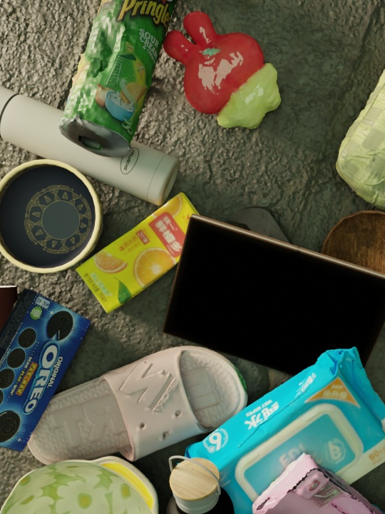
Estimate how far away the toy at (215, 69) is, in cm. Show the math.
Edge pixels: (169, 31), (258, 125)
Actual size ~ 13.3 cm
Apparent size = sqrt((258 - 169)**2 + (125 - 31)**2) = 129 px
Focal length ~ 650 px
Distance = focal length * actual size / apparent size = 650 * 13.3 / 129 = 67.0 cm
